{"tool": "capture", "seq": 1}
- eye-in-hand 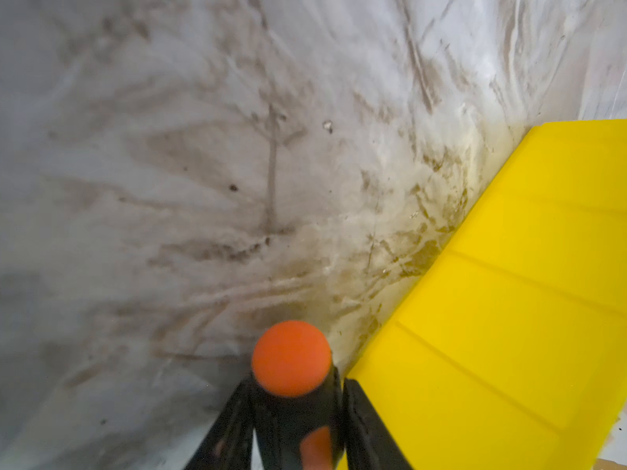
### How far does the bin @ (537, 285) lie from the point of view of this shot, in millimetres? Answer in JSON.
{"value_mm": 119}

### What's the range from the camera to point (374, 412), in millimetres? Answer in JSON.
{"value_mm": 74}

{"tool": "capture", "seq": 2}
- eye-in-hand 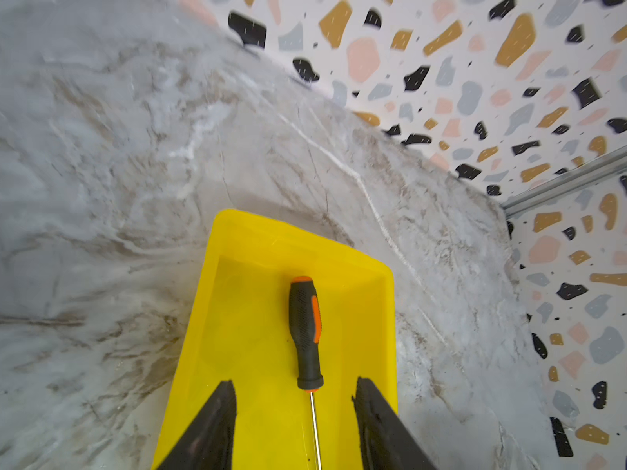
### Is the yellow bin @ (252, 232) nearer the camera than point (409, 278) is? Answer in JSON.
{"value": true}

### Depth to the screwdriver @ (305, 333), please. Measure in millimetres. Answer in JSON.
{"value_mm": 245}

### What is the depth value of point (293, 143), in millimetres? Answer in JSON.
{"value_mm": 367}

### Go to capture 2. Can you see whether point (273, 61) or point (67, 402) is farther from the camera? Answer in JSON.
{"value": "point (273, 61)"}

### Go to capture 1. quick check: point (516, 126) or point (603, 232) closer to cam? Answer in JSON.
{"value": "point (603, 232)"}

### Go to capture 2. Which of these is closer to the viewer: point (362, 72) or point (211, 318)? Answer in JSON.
{"value": "point (211, 318)"}

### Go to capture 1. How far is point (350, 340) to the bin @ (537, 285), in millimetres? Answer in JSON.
{"value_mm": 83}

